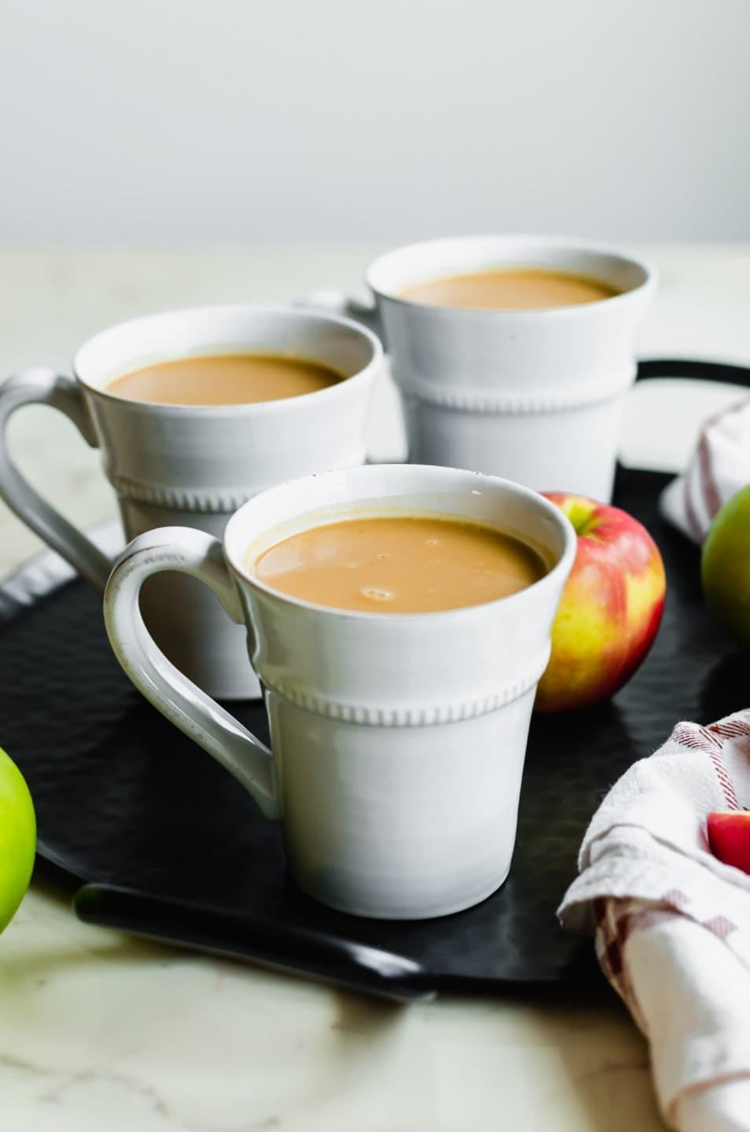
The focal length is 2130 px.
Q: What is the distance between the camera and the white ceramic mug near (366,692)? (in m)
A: 0.555 m
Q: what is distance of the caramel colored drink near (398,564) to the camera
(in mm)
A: 595 mm
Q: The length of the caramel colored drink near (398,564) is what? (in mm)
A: 83 mm
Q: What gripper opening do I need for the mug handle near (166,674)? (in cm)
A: 3.6 cm
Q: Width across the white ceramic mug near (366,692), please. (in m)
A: 0.111 m
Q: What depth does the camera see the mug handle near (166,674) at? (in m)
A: 0.612 m
